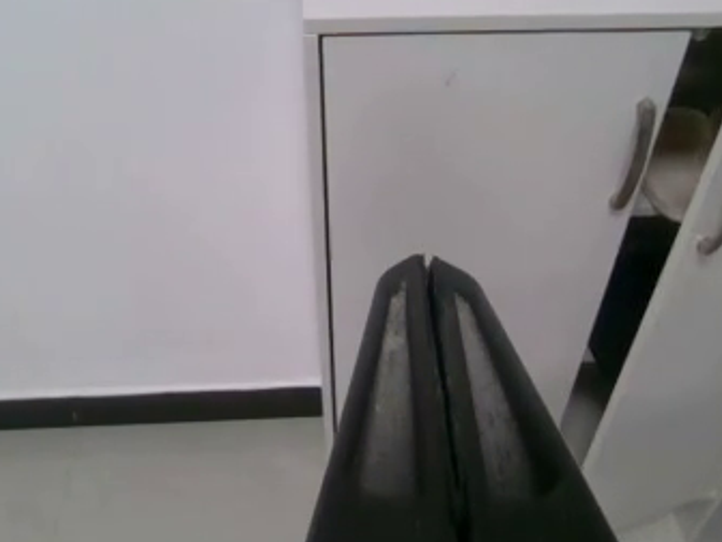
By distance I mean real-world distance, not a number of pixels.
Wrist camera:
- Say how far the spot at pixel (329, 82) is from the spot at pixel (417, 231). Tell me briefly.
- About 126mm apart.
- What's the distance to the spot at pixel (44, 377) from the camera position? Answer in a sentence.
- The depth is 928mm.
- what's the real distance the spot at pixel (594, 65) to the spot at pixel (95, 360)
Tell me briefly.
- Around 732mm.
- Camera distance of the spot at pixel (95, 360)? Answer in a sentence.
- I'd estimate 913mm.
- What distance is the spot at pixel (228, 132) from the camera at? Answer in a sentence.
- The camera is 707mm from the spot at pixel (228, 132).
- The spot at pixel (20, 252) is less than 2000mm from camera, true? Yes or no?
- Yes
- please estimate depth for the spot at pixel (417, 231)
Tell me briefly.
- 484mm or so.
